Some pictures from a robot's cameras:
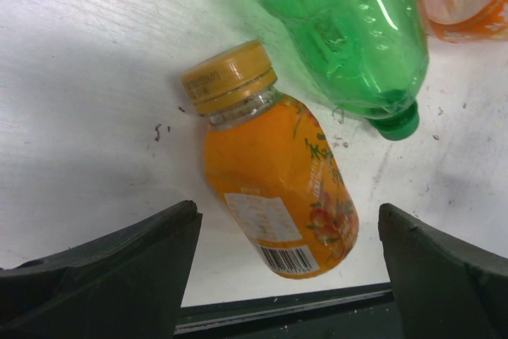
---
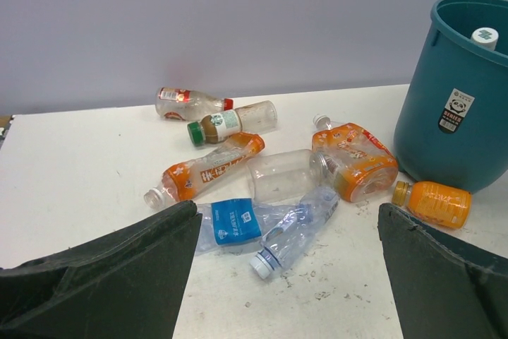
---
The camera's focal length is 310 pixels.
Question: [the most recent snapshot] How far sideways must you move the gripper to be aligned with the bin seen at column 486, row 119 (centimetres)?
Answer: That's 25.8 centimeters right.

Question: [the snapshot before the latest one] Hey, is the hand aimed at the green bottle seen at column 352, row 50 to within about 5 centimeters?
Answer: No

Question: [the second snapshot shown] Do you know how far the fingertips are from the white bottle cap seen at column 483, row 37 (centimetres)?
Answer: My estimate: 38.1 centimeters.

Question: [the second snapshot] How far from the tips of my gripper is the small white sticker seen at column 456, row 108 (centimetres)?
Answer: 37.2 centimeters from the fingertips.

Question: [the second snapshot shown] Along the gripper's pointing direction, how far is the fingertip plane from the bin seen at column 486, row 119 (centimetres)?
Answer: 23.7 centimeters along the approach axis.

